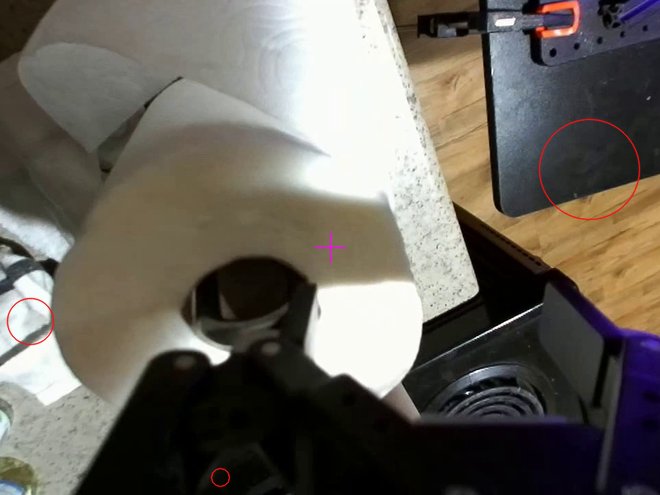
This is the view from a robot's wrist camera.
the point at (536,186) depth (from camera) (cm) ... 54.7
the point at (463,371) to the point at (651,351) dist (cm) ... 45.0
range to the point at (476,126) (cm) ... 143.6
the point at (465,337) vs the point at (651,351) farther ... point at (465,337)
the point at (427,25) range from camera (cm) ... 52.8
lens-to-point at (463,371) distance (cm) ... 54.9
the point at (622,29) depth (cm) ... 48.6
